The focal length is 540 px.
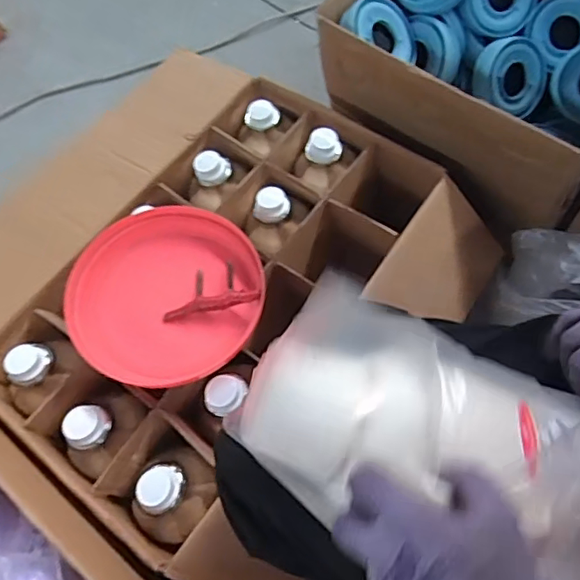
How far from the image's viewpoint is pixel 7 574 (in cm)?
54.9

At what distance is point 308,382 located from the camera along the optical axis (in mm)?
383

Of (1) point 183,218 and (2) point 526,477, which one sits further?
(1) point 183,218

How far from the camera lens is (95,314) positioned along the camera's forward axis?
681mm

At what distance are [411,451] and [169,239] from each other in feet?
1.577

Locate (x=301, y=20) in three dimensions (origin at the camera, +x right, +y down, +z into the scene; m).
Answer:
(0.026, -0.649, 1.270)

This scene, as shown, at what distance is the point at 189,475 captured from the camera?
27.43 inches

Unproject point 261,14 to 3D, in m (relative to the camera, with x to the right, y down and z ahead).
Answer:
(-0.070, -0.670, 1.294)

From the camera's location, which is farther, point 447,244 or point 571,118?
point 571,118

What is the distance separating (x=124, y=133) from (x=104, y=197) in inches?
4.62

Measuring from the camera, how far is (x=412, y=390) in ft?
1.234

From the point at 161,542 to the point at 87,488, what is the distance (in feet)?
0.350

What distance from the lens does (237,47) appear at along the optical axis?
4.151ft

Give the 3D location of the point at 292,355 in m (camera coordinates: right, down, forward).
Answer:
(0.003, 0.045, 0.389)

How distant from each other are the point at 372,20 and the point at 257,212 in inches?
13.92

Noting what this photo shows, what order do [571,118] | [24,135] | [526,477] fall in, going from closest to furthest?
[526,477], [571,118], [24,135]

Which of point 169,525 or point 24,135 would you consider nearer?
point 169,525

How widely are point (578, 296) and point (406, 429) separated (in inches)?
15.98

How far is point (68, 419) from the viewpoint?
0.676 m

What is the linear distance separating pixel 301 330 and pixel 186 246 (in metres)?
0.387

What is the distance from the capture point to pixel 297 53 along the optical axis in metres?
1.205

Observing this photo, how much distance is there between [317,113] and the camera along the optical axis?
2.685 feet

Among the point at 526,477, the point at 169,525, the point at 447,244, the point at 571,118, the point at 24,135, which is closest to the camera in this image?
the point at 526,477
